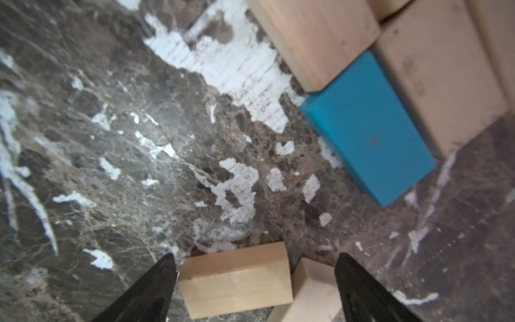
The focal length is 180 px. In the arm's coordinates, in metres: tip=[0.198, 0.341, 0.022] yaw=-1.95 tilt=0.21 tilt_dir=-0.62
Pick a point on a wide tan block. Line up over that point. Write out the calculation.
Wide tan block: at (235, 281)
Spot straight below the gripper: (256, 259)
Error right in the picture ≈ -0.011 m
Error up in the picture ≈ -0.010 m
Picture right, in the arm's axes = (cos(yaw), sin(yaw)) = (cos(-1.95), sin(-1.95)) = (-0.370, -0.929)
Picture up, in the arm's axes = (-sin(yaw), cos(yaw)) = (0.929, -0.370)
Move = error right × picture right + error up × picture up = -0.011 × (-0.370, -0.929) + (-0.010) × (0.929, -0.370) = (-0.005, 0.014) m
Target = tip + move = (0.198, 0.341) + (-0.005, 0.014) = (0.193, 0.355) m
Distance to move = √((-0.005)² + 0.014²) = 0.015 m
Already lined up (within 0.02 m)? 0.015 < 0.02, so yes
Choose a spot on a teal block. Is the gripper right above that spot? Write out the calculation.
Teal block: at (356, 113)
Spot straight below the gripper: (256, 259)
Error right in the picture ≈ 0.040 m
Error up in the picture ≈ 0.072 m
Picture right, in the arm's axes = (cos(yaw), sin(yaw)) = (cos(-1.95), sin(-1.95)) = (-0.370, -0.929)
Picture up, in the arm's axes = (-sin(yaw), cos(yaw)) = (0.929, -0.370)
Move = error right × picture right + error up × picture up = 0.040 × (-0.370, -0.929) + 0.072 × (0.929, -0.370) = (0.052, -0.064) m
Target = tip + move = (0.198, 0.341) + (0.052, -0.064) = (0.250, 0.277) m
Distance to move = √(0.052² + (-0.064)²) = 0.082 m
Lined up (within 0.02 m)? 0.082 ≥ 0.02, so no
